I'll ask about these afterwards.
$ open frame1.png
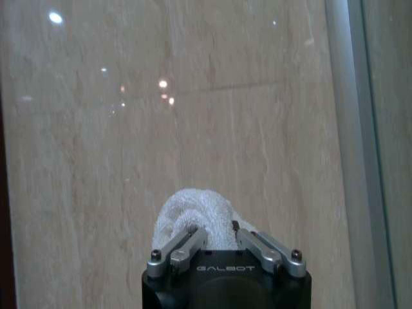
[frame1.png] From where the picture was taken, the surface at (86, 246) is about 0.285 m away.
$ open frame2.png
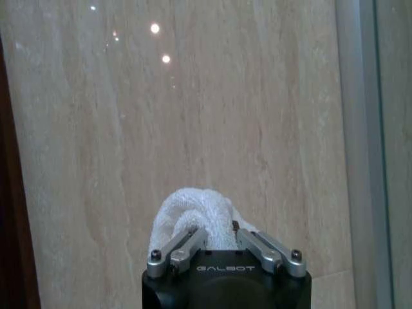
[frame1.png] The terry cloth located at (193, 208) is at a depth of 0.176 m.
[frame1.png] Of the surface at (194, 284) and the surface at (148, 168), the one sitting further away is the surface at (148, 168).
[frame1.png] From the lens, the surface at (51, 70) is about 0.294 m away.
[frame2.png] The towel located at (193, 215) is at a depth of 0.173 m.
